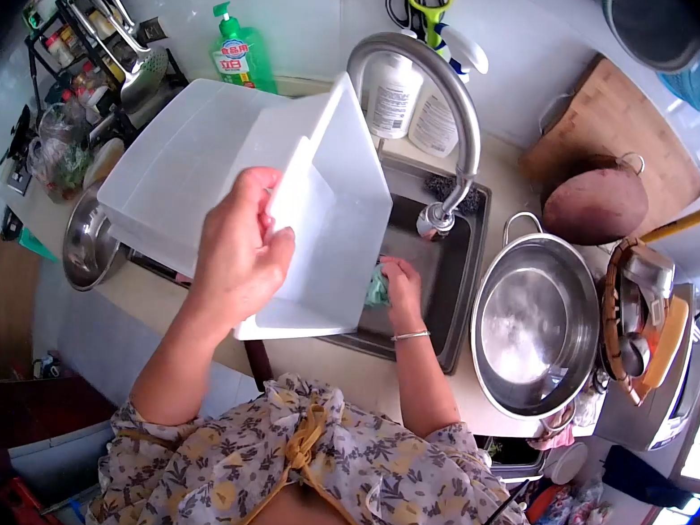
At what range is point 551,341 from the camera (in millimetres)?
413

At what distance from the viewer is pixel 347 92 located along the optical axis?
0.26m

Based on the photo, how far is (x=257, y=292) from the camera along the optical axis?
0.18m

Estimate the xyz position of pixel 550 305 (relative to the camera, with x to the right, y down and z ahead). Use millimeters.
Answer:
(398, 84, 434)

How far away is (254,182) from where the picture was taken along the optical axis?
18.7cm

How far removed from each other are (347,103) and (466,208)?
0.37 meters

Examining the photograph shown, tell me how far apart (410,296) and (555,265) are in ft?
0.97

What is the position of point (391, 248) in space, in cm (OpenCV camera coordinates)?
(10.5, -3.5, 68.8)

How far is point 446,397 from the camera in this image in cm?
33.6

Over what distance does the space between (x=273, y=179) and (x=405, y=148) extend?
1.299 ft

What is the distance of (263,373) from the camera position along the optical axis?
1.263 ft

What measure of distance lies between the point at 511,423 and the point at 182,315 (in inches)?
23.57

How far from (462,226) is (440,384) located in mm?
484

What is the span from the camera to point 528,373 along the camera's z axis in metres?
0.40

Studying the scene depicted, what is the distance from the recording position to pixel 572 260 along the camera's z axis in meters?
0.40

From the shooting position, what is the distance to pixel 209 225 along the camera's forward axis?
0.18 meters

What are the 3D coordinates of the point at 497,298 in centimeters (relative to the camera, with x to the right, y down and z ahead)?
(26.6, 6.3, 44.5)
